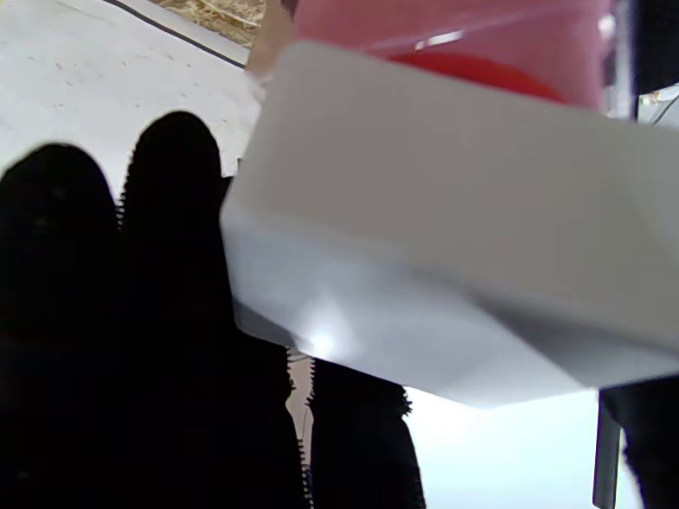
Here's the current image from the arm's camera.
Pick the nearer of the spot at pixel [355, 192] and the spot at pixel [90, 94].
A: the spot at pixel [355, 192] B: the spot at pixel [90, 94]

A

The white cup at pixel [474, 220] — depth?
A: 7.0 cm B: 3.2 cm

A

Tell me how far into the scene the spot at pixel [502, 484] sits, measured from the camera.
A: 84.6 cm B: 128.3 cm C: 36.8 cm D: 55.8 cm

B

Looking at this photo, would you say the spot at pixel [514, 496] is nearer to the camera than the spot at pixel [111, 136]?
A: No B: Yes

A

Out of the spot at pixel [433, 158] and the spot at pixel [115, 3], which one is the farther away?
A: the spot at pixel [115, 3] B: the spot at pixel [433, 158]

A

